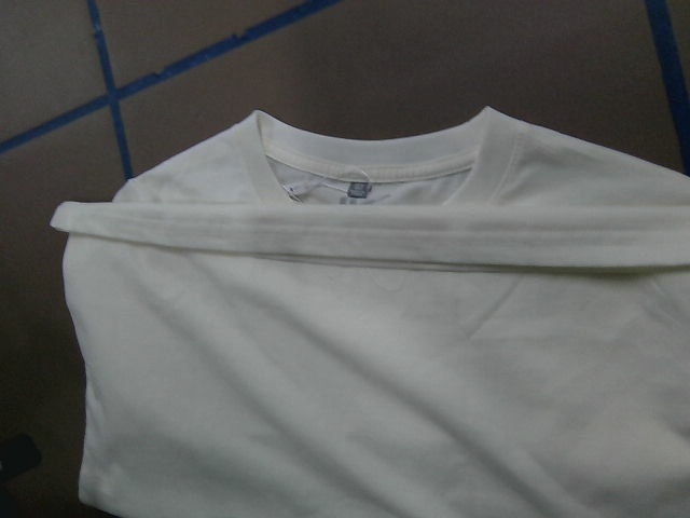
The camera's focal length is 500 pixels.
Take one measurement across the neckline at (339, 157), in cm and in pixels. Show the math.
True span ≈ 19.2 cm
Edges: (244, 159), (514, 155)
Span in pixels = √((514 - 244)² + (159 - 155)²) = 270 px
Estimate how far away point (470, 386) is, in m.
0.324
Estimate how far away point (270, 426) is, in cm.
38.0
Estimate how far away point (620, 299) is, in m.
0.291
